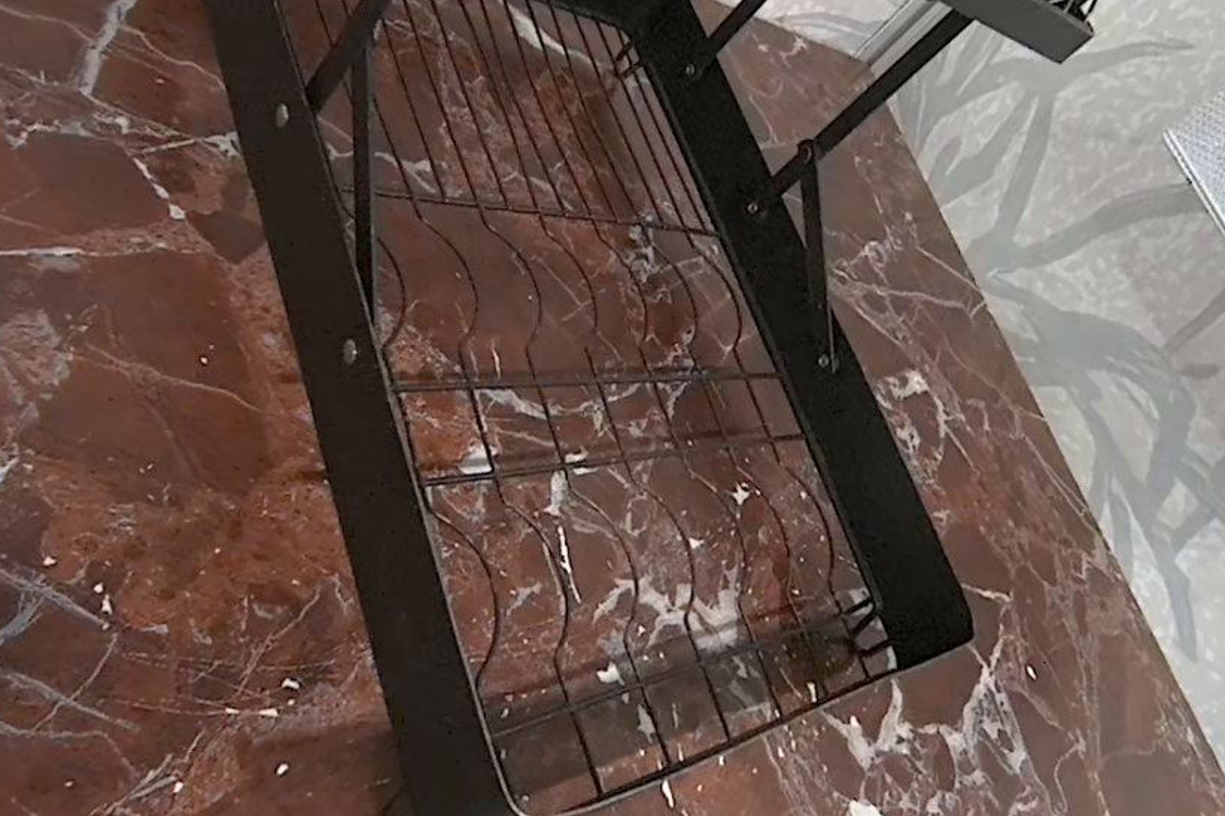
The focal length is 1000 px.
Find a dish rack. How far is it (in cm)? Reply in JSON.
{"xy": [650, 560], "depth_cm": 46.6}
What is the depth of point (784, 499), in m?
0.55
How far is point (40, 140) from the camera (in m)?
0.37
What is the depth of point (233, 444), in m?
0.36
